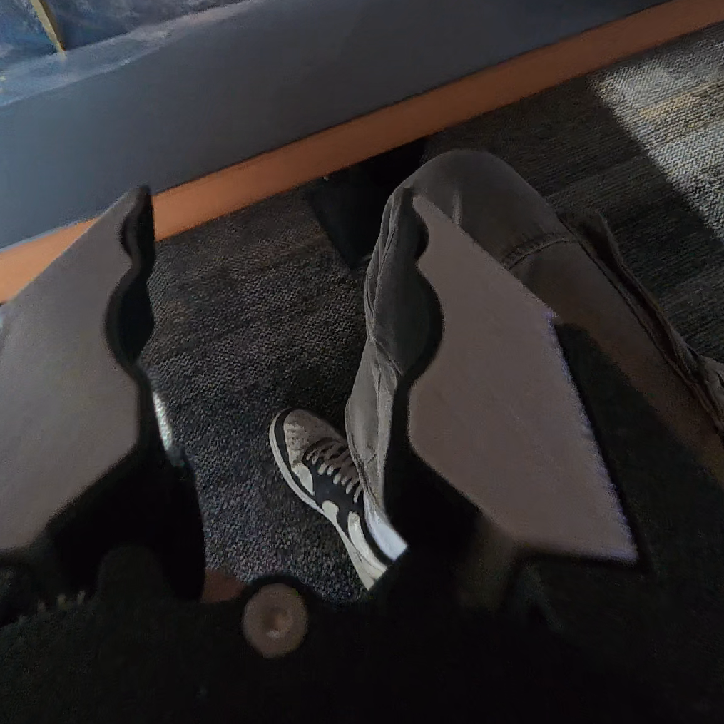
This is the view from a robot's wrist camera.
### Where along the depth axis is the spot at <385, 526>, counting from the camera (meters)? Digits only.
0.52

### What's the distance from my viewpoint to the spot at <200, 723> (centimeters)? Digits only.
5

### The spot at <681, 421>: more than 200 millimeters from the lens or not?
yes

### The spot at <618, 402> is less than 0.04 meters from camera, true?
no

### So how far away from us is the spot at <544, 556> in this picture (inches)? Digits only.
3

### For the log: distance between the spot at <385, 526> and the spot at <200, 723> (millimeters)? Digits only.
483

